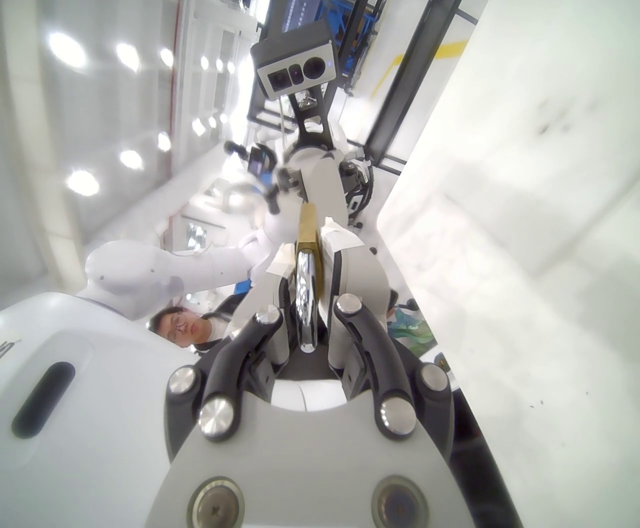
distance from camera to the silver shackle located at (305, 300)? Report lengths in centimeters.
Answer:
Around 10 centimeters
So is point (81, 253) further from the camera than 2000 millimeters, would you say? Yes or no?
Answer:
Yes
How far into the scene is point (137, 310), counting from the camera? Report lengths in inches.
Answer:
Around 16 inches
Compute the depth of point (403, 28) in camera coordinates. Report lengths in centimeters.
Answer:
Around 220 centimeters
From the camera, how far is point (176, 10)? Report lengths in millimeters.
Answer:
Around 3380 millimeters
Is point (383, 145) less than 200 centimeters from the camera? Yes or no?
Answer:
Yes
